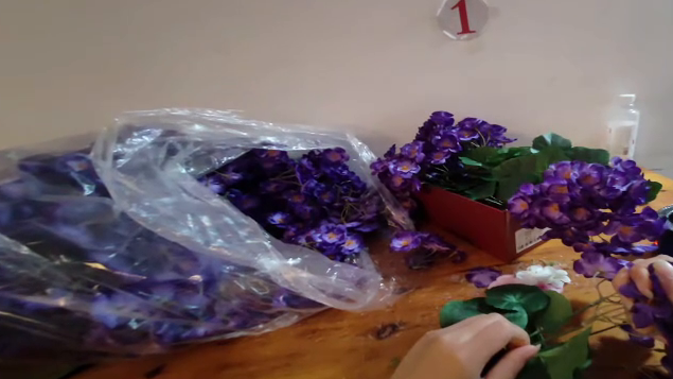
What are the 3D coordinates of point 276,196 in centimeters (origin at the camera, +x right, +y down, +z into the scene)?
(-9.6, 1.6, 66.6)

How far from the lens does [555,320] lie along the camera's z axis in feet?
0.808

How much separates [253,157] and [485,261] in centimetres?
45.6

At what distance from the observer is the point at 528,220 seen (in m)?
0.338

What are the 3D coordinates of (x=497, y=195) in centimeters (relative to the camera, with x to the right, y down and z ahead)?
(22.9, 1.1, 44.6)

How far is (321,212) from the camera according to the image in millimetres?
637

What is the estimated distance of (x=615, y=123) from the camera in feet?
1.974

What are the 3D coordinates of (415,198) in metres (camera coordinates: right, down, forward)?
(0.141, 0.022, 0.602)

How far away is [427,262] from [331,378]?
0.216m

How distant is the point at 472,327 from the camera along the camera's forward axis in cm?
21.9

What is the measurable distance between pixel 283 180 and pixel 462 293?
0.397 m

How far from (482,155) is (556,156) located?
0.481 ft

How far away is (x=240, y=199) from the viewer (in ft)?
2.158

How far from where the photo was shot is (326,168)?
678mm

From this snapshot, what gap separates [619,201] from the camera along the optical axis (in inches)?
10.48

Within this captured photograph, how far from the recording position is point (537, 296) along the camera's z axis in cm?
27.7
